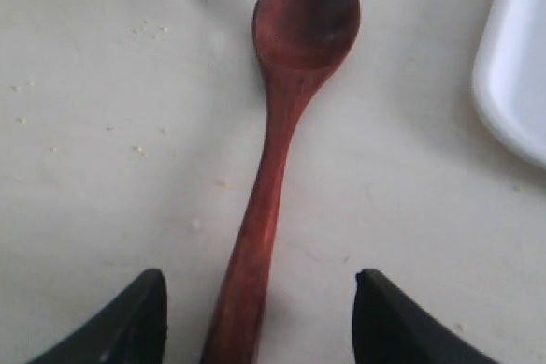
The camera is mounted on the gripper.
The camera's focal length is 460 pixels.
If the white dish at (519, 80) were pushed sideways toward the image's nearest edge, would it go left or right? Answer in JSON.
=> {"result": "right"}
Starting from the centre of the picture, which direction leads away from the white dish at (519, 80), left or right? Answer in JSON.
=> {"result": "left"}
